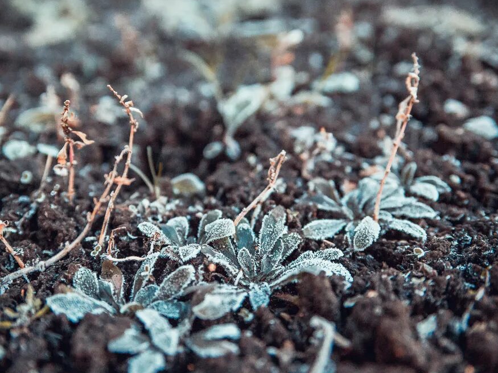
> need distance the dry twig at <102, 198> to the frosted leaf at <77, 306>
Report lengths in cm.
Best guess: 3.5cm.
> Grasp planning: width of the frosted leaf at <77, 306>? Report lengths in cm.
Something like 0.9cm.
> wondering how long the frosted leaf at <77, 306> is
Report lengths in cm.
It comes to about 2.0cm.
